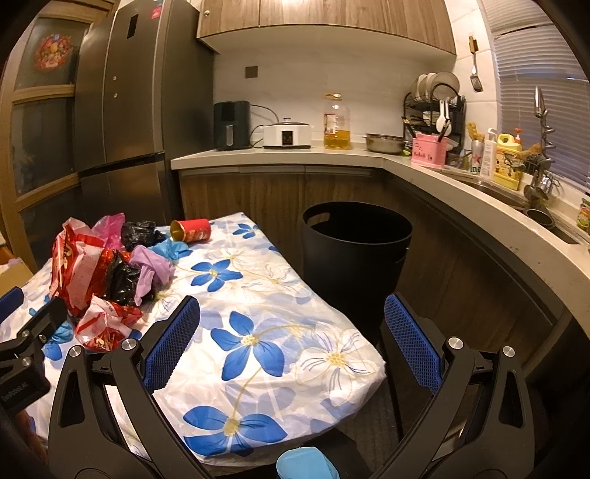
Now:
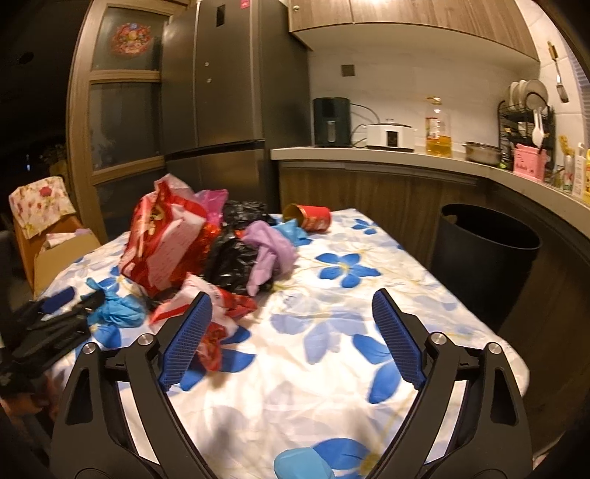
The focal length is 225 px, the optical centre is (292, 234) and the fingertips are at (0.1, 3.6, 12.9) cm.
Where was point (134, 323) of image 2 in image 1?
[67, 338]
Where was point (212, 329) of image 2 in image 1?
[108, 332]
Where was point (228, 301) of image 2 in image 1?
[119, 312]
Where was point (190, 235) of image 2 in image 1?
[92, 264]
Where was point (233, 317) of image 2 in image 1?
[126, 323]
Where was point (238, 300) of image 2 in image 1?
[126, 310]
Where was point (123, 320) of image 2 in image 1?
[60, 337]
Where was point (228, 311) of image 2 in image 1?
[123, 319]
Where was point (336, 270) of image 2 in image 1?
[206, 276]
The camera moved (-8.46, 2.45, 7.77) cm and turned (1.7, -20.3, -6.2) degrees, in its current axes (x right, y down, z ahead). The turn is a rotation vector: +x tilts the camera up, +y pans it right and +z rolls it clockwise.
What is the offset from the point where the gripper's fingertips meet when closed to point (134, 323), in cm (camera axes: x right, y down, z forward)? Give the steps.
Match in image 1: (67, 338)
Lens distortion: too large to triangulate
Depth by eye ≈ 19.6 cm
Right of the camera ≈ -18.1 cm
Down from the camera ≈ 10.3 cm
Offset = (right, down, depth) − fingertips = (-18.1, 10.3, 19.6) − (0.1, 3.6, 12.9) = (-18.2, 6.7, 6.7) cm
If I closed now, would that point be between the fingertips? no
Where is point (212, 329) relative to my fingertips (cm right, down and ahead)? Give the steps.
Match in image 1: (108, 332)
Lens distortion: too large to triangulate
Depth by eye ≈ 15.5 cm
Right of the camera ≈ -6.2 cm
Down from the camera ≈ 7.3 cm
Offset = (right, down, depth) − fingertips = (-6.2, 7.3, 15.5) − (0.1, 3.6, 12.9) = (-6.3, 3.7, 2.6) cm
If I closed now, would that point be between the fingertips? no
